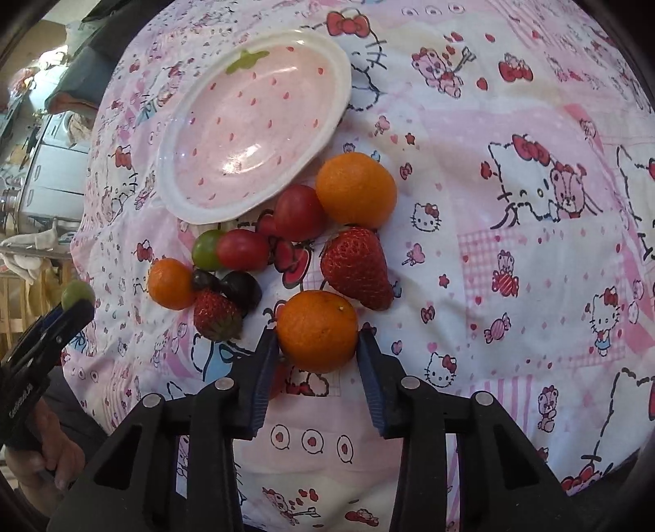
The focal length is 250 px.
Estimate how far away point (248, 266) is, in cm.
16.1
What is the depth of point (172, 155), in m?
0.206
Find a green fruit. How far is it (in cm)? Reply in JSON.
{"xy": [205, 248], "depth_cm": 17.2}
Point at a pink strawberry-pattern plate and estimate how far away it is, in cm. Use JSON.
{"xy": [254, 139], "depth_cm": 18.7}
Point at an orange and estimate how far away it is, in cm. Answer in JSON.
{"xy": [316, 330], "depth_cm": 10.9}
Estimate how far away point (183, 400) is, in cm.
7.2
